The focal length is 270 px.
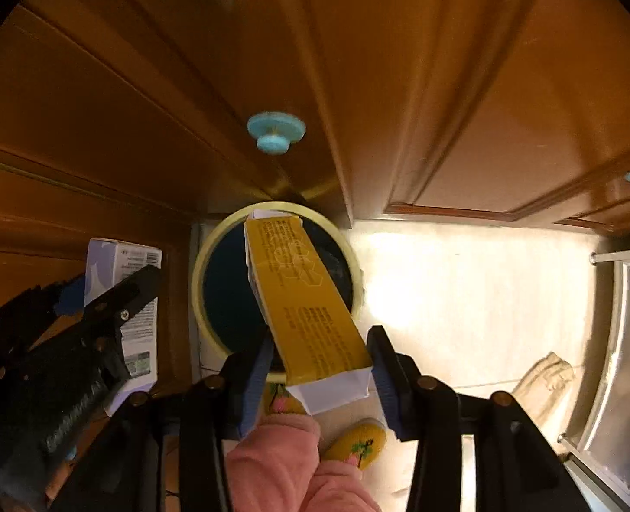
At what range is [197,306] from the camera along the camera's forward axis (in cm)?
34.9

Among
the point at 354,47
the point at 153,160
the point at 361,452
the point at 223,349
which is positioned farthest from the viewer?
the point at 361,452

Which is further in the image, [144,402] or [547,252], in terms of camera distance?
[547,252]

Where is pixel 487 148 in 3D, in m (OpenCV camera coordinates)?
(0.148, -0.094, 0.181)

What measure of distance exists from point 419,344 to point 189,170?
1.723ft

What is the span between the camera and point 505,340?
481mm

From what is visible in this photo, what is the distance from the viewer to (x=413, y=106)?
0.466ft

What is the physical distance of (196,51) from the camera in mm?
82

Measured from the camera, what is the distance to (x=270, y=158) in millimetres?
218

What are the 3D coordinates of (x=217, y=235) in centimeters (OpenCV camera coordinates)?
(-13.6, -2.9, 35.2)

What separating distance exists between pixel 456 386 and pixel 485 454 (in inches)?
22.83

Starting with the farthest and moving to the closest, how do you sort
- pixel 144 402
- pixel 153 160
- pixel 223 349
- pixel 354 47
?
pixel 223 349 > pixel 153 160 > pixel 354 47 > pixel 144 402

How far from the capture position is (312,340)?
11.0 centimetres

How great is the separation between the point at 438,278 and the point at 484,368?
0.26 meters

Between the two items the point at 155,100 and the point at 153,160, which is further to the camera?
the point at 153,160

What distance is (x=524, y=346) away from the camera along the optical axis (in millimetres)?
470

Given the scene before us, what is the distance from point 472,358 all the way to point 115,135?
700mm

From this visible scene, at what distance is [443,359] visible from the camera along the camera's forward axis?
0.51 metres

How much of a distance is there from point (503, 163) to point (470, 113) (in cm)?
10.2

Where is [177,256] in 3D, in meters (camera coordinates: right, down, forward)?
(-0.299, 0.001, 0.524)

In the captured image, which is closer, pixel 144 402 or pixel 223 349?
pixel 144 402

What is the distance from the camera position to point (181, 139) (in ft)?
0.57

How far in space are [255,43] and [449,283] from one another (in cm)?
55.1
